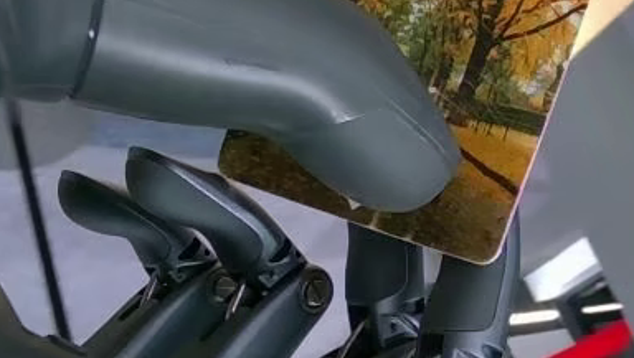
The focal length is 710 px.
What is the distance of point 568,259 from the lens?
3.400 meters

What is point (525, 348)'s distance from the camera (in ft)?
10.857

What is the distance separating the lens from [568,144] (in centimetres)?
106.6

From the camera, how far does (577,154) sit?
105.3cm
